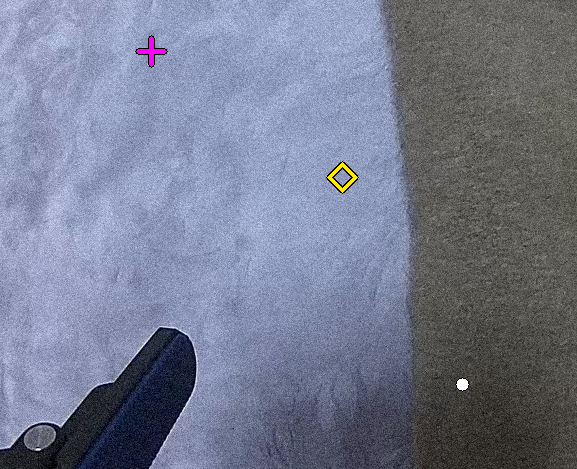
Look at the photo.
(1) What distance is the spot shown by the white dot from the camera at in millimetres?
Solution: 206
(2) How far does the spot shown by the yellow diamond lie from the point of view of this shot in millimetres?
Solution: 266
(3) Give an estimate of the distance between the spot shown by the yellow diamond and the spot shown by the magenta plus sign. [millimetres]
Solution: 153
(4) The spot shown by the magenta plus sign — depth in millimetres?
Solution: 299
